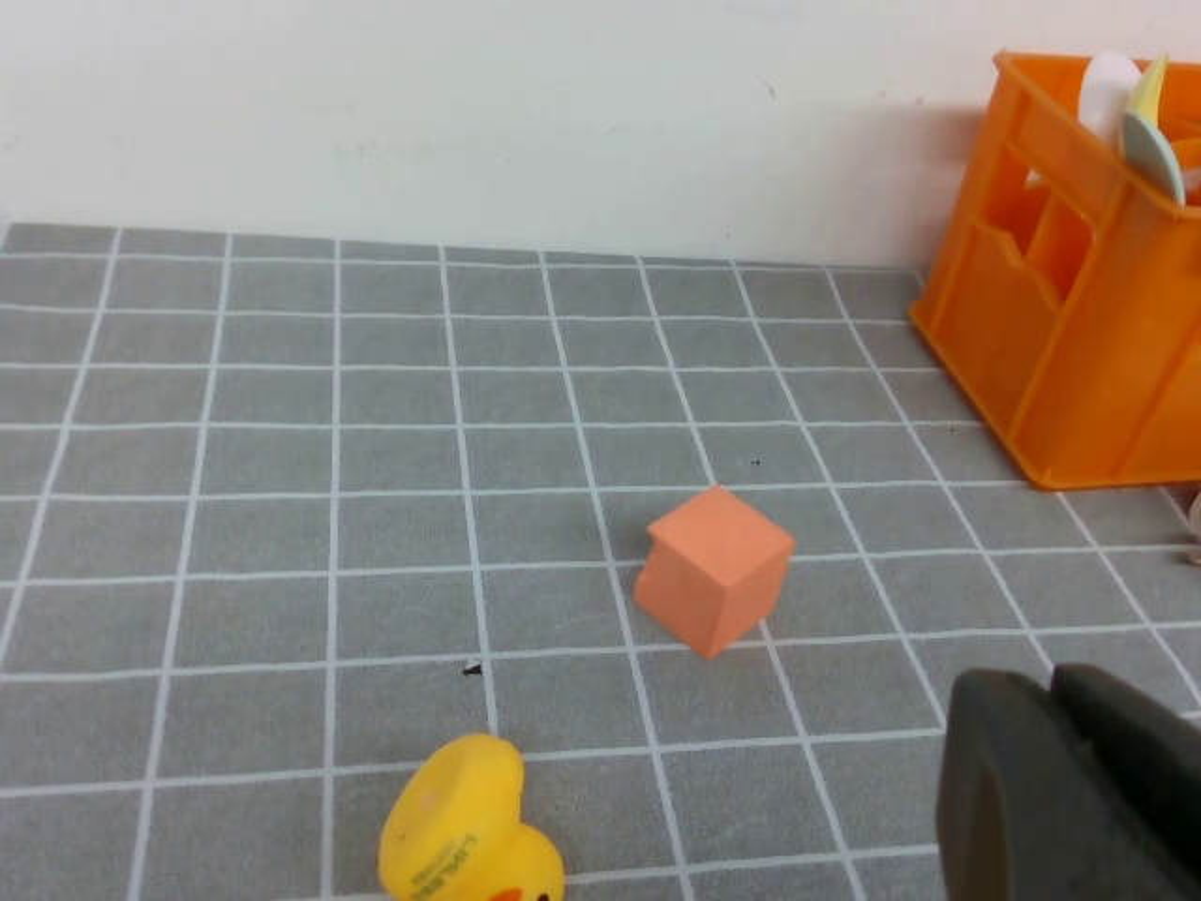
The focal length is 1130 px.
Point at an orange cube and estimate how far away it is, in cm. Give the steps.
Pixel: (714, 567)
Edges: (665, 626), (756, 511)
Size in pixels = √((756 - 665)² + (626 - 511)²) = 147 px
Real size ≈ 5.3 cm
Depth = focal length × real size / size in pixels = 1130 × 5.3 / 147 = 40.7 cm
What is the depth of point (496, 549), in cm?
43.7
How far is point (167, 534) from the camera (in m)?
0.424
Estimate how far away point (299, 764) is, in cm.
35.6
